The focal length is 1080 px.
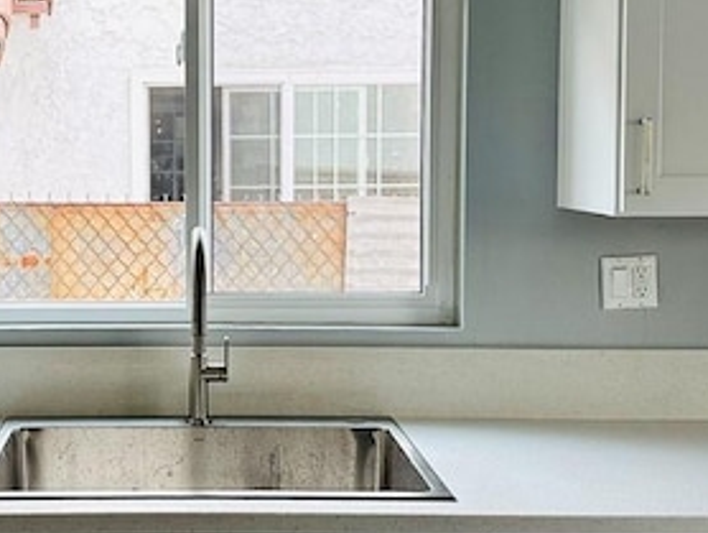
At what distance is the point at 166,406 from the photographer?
2.18m

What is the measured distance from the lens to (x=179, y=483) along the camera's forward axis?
213cm

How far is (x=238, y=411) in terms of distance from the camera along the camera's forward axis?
2193 mm

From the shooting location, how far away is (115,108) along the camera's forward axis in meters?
2.19

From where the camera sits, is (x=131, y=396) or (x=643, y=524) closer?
(x=643, y=524)

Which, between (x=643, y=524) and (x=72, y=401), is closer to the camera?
(x=643, y=524)

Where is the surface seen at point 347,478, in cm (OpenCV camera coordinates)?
(-2, 41, 217)

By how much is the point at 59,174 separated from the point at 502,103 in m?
0.92

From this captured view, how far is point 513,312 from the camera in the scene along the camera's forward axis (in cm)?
227

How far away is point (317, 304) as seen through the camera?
2.29 metres

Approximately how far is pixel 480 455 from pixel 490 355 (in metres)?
0.31

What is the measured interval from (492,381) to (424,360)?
0.14 metres

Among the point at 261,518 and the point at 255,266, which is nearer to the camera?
the point at 261,518

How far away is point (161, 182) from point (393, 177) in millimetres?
486

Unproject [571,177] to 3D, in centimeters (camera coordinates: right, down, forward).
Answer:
(41, -17, 217)

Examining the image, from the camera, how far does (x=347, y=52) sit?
225cm

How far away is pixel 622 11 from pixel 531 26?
0.30m

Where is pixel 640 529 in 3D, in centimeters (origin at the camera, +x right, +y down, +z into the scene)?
(41, 38, 171)

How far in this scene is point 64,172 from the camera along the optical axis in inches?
86.4

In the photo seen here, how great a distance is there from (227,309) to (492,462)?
0.63 metres

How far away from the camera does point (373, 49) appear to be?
226 centimetres
